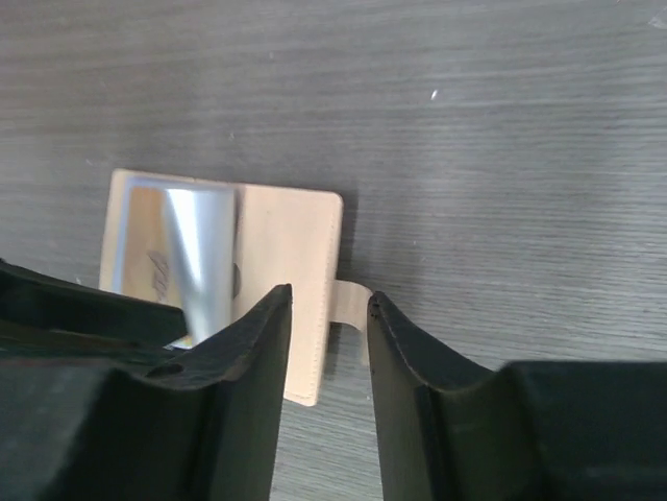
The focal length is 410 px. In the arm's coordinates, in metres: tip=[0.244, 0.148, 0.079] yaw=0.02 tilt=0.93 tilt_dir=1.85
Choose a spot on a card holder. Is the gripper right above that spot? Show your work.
Card holder: at (288, 227)
Going straight down, the gripper lands at: (367, 287)
Gap right in the picture ≈ -0.038 m
Gap up in the picture ≈ 0.030 m
Picture right, in the arm's axes = (cos(yaw), sin(yaw)) = (cos(0.02), sin(0.02)) = (1.000, 0.020)
Picture up, in the arm's axes = (-sin(yaw), cos(yaw)) = (-0.020, 1.000)
Move = gap right * picture right + gap up * picture up = -0.038 * (1.000, 0.020) + 0.030 * (-0.020, 1.000) = (-0.039, 0.029) m
Goal = tip + move = (0.244, 0.148) + (-0.039, 0.029) = (0.205, 0.177) m
Distance to move = sqrt((-0.039)^2 + 0.029^2) = 0.049 m
Lined up (within 0.02 m)? 0.049 >= 0.02, so no
